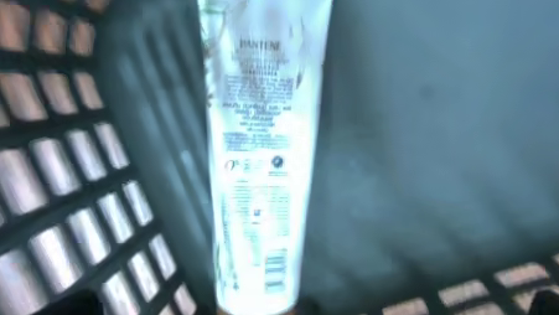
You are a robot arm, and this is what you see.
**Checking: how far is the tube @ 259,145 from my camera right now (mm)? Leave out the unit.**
217

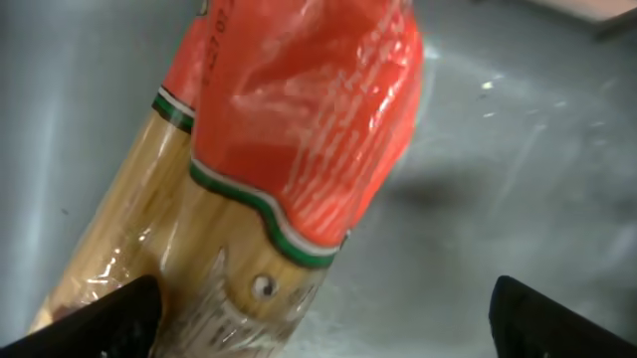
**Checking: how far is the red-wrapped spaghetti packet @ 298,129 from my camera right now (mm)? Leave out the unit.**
78

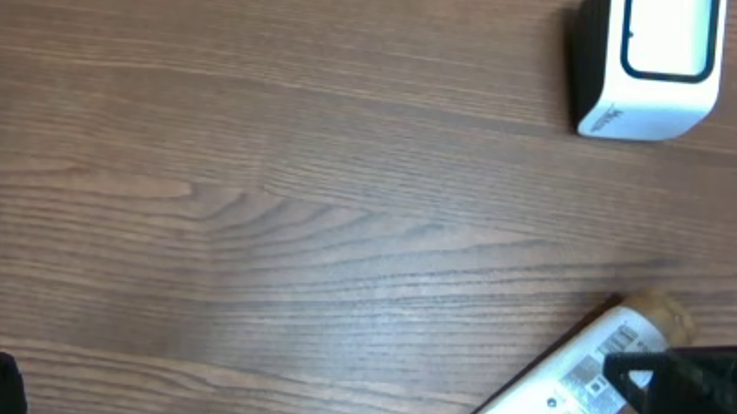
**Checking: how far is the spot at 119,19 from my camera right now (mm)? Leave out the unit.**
447

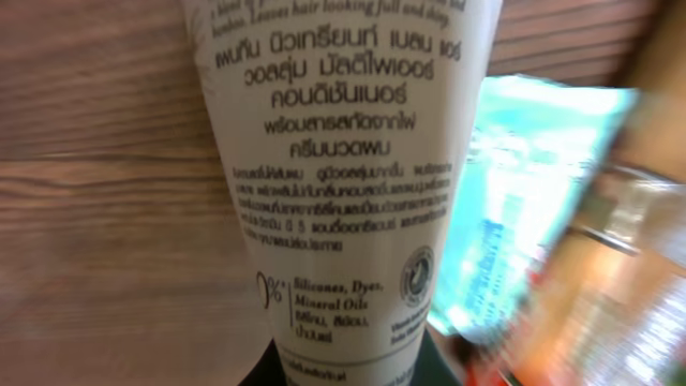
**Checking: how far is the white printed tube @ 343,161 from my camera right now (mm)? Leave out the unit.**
50

